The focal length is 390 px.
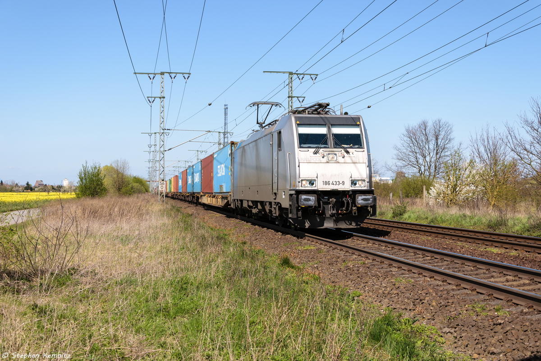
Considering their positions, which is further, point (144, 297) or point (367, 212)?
point (367, 212)

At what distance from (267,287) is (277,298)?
620 mm

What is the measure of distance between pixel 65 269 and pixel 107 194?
2743 centimetres

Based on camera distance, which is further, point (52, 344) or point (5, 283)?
point (5, 283)

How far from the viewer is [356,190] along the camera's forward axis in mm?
11445

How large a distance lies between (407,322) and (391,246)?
5419 mm

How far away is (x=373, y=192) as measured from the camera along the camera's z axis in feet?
38.3

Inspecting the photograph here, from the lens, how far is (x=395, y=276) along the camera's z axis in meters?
6.95

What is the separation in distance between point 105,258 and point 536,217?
1341 cm

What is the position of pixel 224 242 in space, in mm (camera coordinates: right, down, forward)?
(-1321, 1784, 11148)

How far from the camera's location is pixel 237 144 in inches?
814

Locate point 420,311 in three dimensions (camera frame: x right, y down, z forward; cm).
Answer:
(199, 173, 517)

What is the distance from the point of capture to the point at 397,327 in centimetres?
468

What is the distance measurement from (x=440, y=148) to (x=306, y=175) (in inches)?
1409

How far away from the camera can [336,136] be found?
38.5 ft

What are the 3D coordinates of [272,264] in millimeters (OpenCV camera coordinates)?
(34, 1795, 8328)

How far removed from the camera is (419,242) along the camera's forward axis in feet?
35.8

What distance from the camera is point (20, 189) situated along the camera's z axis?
43531mm

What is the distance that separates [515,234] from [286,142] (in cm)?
770

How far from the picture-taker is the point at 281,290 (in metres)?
5.79

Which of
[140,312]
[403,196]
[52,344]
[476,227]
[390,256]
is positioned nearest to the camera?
[52,344]

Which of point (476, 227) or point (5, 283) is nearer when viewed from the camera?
point (5, 283)

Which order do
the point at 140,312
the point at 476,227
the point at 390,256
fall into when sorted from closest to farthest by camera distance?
1. the point at 140,312
2. the point at 390,256
3. the point at 476,227
